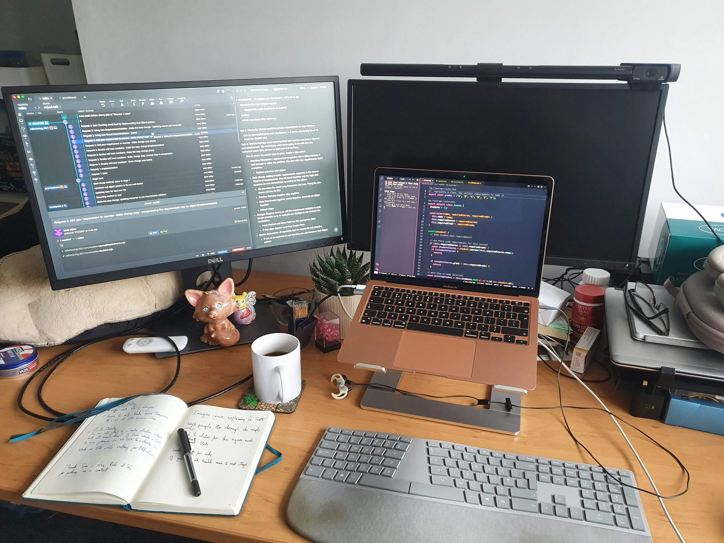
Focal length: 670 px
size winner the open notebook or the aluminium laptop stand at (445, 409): open notebook
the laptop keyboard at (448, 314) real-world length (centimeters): 26
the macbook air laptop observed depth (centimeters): 108
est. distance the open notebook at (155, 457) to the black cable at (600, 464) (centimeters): 60
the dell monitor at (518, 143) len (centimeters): 49
